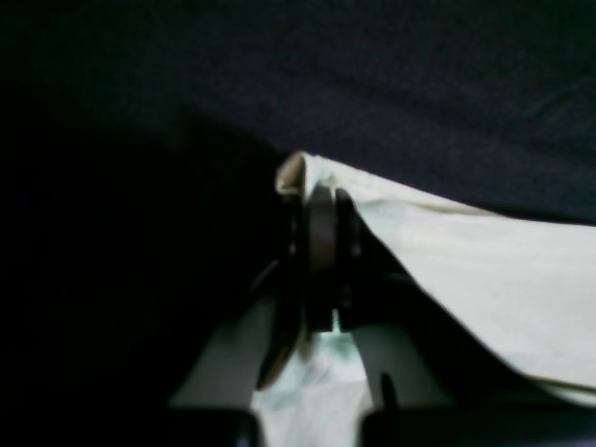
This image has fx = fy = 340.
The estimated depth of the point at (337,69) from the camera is one hundred twelve millimetres.
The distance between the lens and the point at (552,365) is one hundred forty-two millimetres.
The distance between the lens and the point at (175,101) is one hundred fifteen millimetres.
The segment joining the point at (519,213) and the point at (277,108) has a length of one hundred millimetres.
